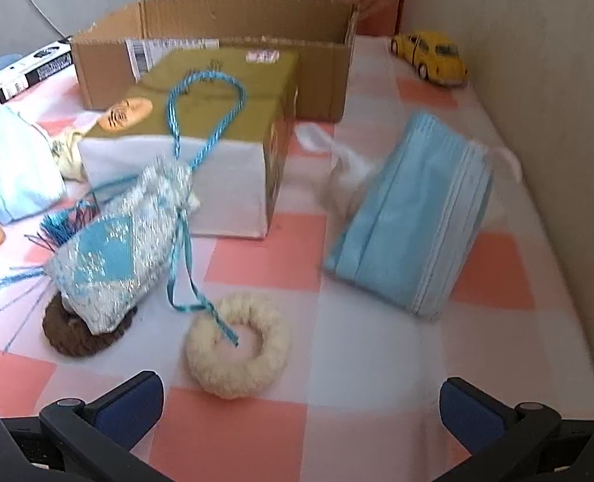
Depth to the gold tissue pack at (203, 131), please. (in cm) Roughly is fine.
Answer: Approximately 19 cm.
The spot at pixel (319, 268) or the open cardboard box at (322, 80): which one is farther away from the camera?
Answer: The open cardboard box at (322, 80).
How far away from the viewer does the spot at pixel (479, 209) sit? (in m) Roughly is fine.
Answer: Approximately 0.17 m.
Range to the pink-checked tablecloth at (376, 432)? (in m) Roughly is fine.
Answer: Approximately 0.15 m.
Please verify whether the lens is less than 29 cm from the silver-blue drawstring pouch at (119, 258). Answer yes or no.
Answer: Yes.
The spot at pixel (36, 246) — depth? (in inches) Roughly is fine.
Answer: Approximately 9 in.
